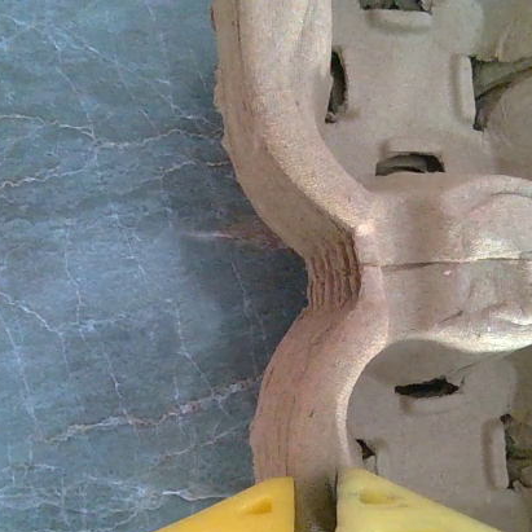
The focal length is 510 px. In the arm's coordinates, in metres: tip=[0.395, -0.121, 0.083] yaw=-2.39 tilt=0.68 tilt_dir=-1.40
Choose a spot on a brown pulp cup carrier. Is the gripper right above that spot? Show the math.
Brown pulp cup carrier: at (458, 158)
Spot straight below the gripper: (236, 445)
Gap right in the image ≈ 0.048 m
Gap up in the image ≈ 0.080 m
Image right, in the arm's axes = (cos(yaw), sin(yaw)) = (cos(-2.39), sin(-2.39)) = (-0.731, -0.683)
Image up, in the arm's axes = (-sin(yaw), cos(yaw)) = (0.683, -0.731)
Move = gap right × image right + gap up × image up = 0.048 × (-0.731, -0.683) + 0.080 × (0.683, -0.731) = (0.020, -0.091) m
Target = tip + move = (0.395, -0.121) + (0.020, -0.091) = (0.415, -0.212) m
Distance to move = √(0.020² + (-0.091)²) = 0.093 m
Lined up (within 0.02 m)? 0.093 ≥ 0.02, so no
